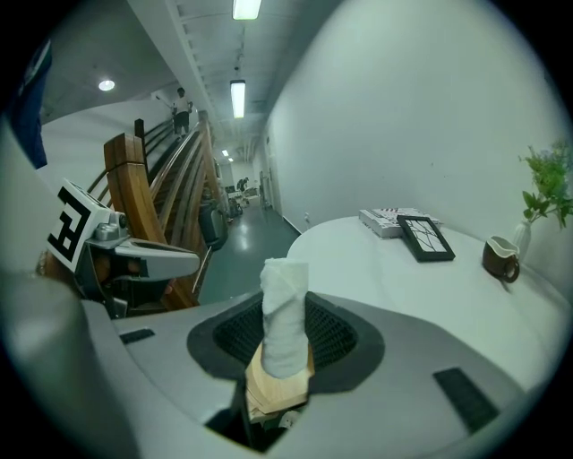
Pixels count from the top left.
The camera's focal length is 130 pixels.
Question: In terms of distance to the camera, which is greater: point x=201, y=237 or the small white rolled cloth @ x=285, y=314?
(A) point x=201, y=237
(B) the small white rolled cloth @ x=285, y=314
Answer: (A) point x=201, y=237

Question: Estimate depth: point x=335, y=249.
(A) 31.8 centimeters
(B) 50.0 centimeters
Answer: (A) 31.8 centimeters

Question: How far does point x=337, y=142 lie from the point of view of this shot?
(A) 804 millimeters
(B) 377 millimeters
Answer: (A) 804 millimeters

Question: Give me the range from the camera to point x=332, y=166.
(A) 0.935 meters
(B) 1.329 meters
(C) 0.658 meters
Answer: (A) 0.935 meters

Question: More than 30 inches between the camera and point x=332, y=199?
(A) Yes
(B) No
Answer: (A) Yes

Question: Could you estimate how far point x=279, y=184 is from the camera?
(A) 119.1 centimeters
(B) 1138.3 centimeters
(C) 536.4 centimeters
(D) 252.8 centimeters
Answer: (D) 252.8 centimeters

